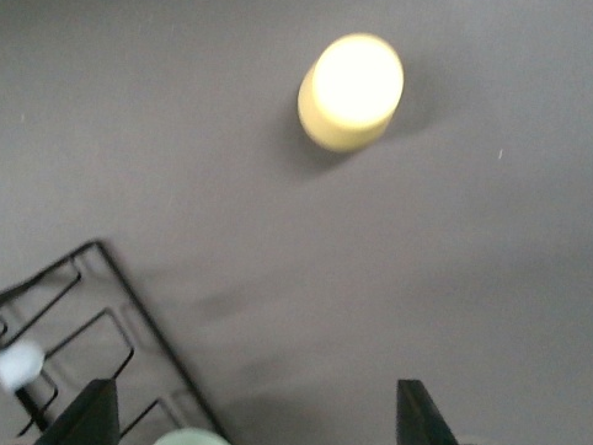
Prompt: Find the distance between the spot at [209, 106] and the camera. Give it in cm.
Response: About 38 centimeters

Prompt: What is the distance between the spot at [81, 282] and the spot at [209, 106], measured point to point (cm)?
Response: About 18 centimeters

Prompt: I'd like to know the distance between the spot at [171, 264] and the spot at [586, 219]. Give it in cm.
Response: About 34 centimeters

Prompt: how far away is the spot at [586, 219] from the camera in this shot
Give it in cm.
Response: About 39 centimeters

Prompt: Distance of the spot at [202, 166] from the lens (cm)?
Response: About 38 centimeters

